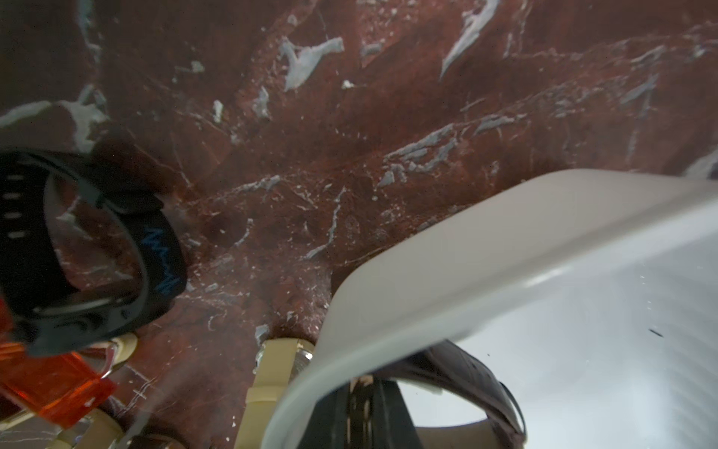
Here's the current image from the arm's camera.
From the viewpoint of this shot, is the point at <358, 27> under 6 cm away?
Nope.

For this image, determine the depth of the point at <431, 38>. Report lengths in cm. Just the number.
8.8

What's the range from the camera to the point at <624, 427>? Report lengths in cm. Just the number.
14.4

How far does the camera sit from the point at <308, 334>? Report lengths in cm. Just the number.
13.4

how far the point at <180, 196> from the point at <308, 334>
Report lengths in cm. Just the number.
8.8

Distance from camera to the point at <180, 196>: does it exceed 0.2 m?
Nope.

